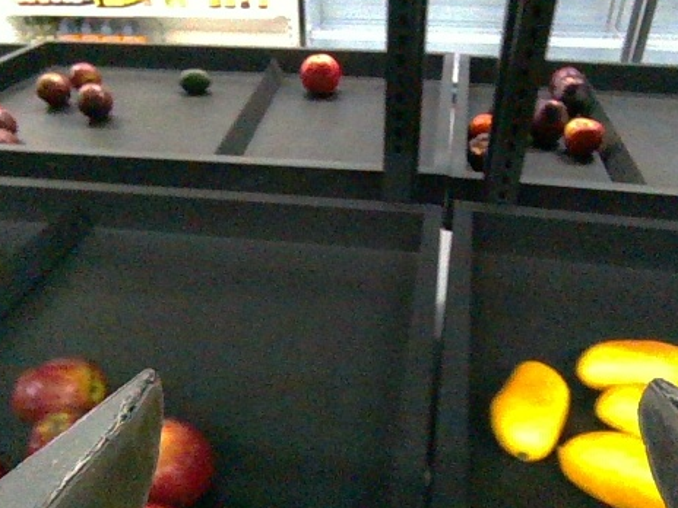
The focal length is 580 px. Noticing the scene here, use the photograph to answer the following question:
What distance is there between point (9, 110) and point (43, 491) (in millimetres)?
1528

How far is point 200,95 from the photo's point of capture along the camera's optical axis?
1436mm

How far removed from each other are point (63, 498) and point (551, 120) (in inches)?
47.37

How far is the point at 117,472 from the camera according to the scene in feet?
0.270

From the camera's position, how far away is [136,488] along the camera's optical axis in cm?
9.0

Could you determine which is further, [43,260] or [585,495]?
[43,260]

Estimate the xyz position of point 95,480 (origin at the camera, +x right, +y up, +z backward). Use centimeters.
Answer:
(-3.2, -3.0, -7.7)

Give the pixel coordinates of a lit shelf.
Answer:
[104,12]

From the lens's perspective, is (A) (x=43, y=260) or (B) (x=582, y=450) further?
(A) (x=43, y=260)

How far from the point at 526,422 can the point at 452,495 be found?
5.04 inches

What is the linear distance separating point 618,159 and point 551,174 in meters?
0.130

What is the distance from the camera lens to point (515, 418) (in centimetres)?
54.3

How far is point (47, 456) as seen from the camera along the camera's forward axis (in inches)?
2.94

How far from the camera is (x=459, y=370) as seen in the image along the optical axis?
1.864 feet

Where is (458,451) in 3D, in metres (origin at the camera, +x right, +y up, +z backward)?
(0.101, -0.168, -0.486)

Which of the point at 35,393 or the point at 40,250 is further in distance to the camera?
the point at 40,250

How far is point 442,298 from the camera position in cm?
75.4

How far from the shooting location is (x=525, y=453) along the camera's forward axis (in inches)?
20.87
